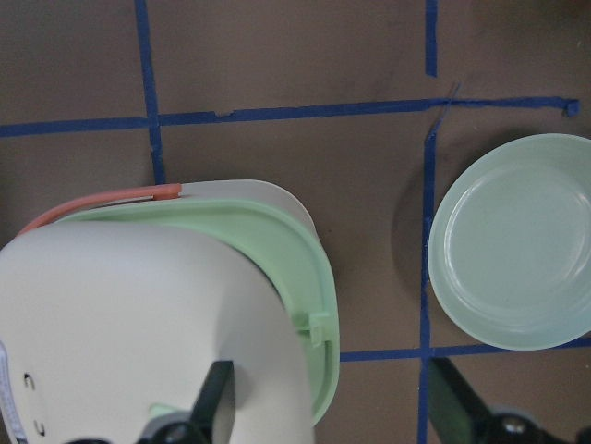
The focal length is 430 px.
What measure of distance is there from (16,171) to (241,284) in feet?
1.046

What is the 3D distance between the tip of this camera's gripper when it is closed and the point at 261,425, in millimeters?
34

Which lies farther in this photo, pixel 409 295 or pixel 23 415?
pixel 409 295

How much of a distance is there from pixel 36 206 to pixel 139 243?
27.2 cm

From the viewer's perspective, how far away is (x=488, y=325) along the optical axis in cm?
40.9

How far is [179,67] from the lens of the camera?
371 millimetres

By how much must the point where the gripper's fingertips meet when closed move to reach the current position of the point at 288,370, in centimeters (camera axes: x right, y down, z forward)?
(-1.5, 0.4, 1.9)

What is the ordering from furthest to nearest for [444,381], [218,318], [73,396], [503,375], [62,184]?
[503,375], [62,184], [73,396], [218,318], [444,381]

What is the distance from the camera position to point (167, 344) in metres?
0.180

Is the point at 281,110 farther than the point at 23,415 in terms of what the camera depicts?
Yes

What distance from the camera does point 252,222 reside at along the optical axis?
0.231 m

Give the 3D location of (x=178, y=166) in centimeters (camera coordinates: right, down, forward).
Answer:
(-10.8, -5.0, 38.9)

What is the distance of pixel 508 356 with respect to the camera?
0.432 m

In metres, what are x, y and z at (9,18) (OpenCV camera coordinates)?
(-0.243, -0.172, 0.359)

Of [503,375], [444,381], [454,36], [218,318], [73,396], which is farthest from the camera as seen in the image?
[503,375]

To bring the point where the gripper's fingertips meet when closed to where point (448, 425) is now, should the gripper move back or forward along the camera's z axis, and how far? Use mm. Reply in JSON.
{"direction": "back", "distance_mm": 29}

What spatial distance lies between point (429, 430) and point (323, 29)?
40.7 cm

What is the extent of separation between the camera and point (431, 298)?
0.419 metres

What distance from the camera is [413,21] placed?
36.4 cm

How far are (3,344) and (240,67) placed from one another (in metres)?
0.269

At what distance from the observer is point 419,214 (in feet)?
1.314

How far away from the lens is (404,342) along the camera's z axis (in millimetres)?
428

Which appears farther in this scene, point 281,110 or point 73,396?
point 281,110

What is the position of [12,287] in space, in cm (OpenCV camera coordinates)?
(-13.3, 3.0, 19.9)

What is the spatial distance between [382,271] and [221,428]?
0.305 metres

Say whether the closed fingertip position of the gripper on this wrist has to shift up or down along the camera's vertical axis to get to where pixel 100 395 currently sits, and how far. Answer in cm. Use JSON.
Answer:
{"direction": "down", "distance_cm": 2.3}

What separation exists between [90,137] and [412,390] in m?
0.394
